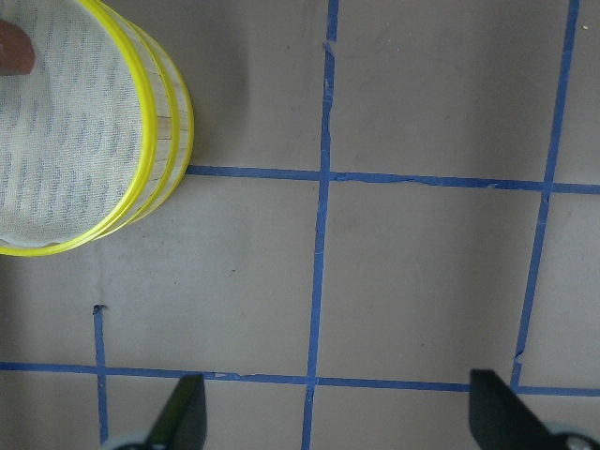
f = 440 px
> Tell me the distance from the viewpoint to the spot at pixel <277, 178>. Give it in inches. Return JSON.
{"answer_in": 18.1}
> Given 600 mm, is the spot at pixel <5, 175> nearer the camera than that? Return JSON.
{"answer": true}
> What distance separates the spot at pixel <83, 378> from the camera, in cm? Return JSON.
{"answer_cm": 50.9}
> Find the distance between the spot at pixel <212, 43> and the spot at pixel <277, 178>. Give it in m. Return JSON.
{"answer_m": 0.149}
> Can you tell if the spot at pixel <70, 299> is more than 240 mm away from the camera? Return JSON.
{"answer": true}
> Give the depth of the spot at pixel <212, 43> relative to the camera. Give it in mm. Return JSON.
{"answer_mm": 434}
